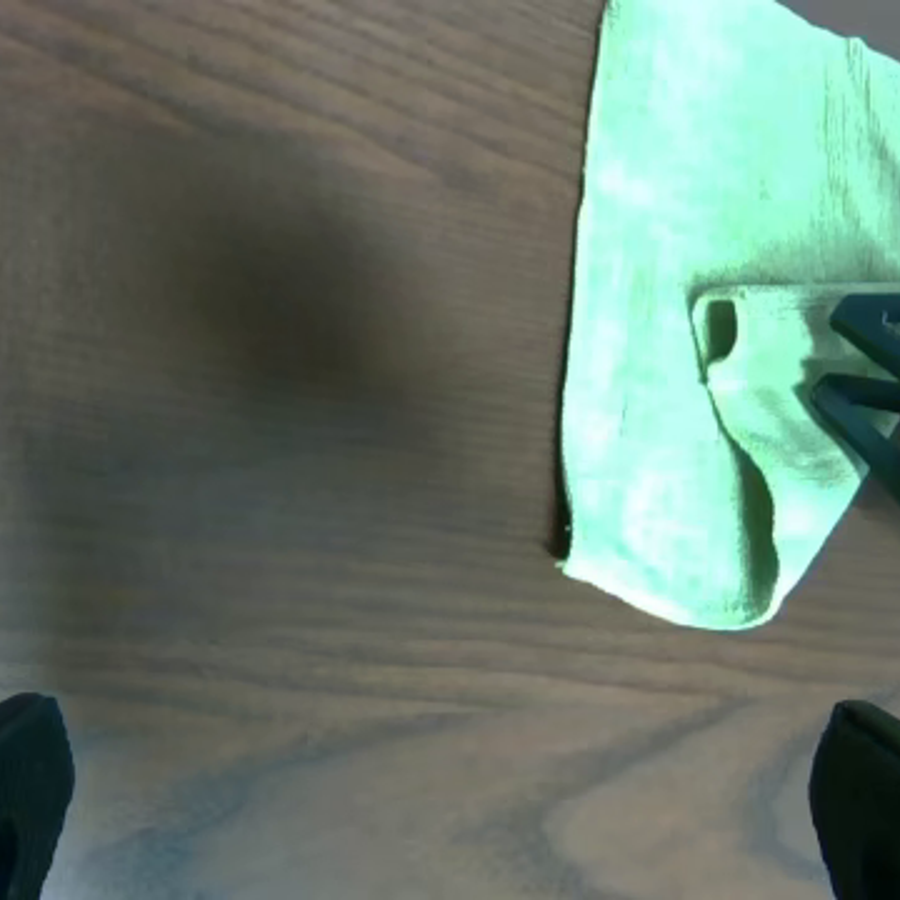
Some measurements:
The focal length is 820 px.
in-hand camera vertical offset from the gripper axis to the cloth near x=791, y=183 ... up by 0.021m
L/R offset from the gripper to the cloth ... right by 0.159m
end effector to the cloth axial ... 0.307m
